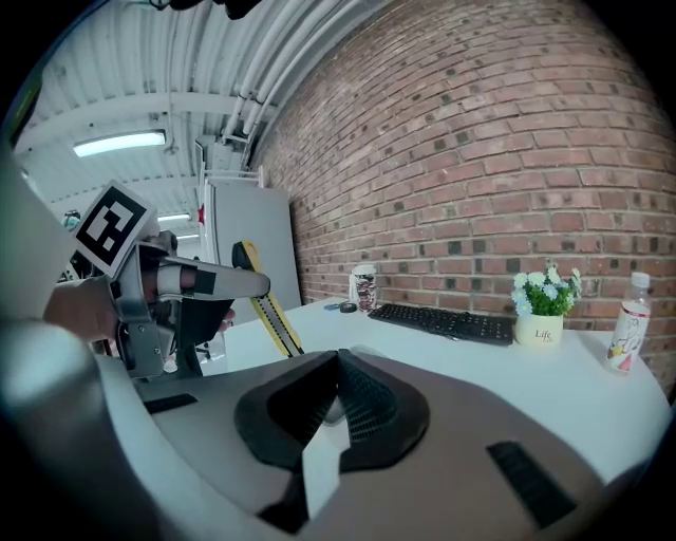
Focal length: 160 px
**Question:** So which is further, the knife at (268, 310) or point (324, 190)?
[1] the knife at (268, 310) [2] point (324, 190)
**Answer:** [2] point (324, 190)

